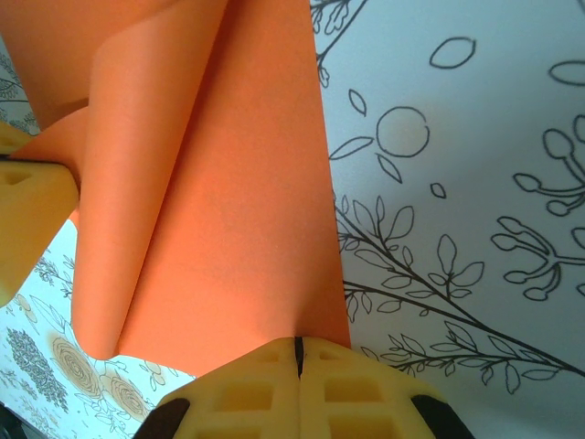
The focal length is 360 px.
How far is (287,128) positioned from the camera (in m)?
0.07

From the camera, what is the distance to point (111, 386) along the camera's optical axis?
169 millimetres

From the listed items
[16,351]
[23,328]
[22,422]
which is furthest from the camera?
[22,422]

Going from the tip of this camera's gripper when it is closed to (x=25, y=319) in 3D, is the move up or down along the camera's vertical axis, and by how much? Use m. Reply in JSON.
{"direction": "down", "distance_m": 0.020}

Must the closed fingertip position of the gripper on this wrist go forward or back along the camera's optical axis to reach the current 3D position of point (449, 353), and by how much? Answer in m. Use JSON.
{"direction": "back", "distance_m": 0.020}

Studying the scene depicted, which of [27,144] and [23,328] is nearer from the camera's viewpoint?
[27,144]

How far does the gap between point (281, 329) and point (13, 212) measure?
2.85 inches

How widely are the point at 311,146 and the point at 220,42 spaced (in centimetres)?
2.7

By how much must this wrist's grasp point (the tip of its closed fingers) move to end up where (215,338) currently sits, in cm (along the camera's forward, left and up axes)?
(1.5, 2.6, -0.1)

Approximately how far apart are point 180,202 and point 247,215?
0.064ft

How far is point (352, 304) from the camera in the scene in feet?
0.26

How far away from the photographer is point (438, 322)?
0.235 feet

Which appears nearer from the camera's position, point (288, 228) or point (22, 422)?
point (288, 228)

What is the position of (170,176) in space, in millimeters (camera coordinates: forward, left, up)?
(85, 30, 10)

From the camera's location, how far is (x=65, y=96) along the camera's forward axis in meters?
0.10

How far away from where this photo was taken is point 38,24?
0.09 meters

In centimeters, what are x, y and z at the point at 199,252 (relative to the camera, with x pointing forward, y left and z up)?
(9.5, 2.5, -0.9)

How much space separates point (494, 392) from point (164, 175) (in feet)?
0.28

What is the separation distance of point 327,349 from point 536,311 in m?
0.04

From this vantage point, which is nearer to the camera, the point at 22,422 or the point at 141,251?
the point at 141,251

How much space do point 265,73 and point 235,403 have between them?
0.212 feet

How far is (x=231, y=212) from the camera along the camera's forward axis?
85mm

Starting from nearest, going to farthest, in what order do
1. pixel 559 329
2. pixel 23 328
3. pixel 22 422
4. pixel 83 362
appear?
pixel 559 329 < pixel 83 362 < pixel 23 328 < pixel 22 422

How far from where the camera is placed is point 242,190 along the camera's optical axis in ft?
0.27

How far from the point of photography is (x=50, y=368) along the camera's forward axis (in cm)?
20.5

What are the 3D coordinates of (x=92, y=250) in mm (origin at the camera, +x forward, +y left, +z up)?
(94, 54, -8)

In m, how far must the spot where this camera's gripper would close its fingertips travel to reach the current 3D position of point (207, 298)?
0.03
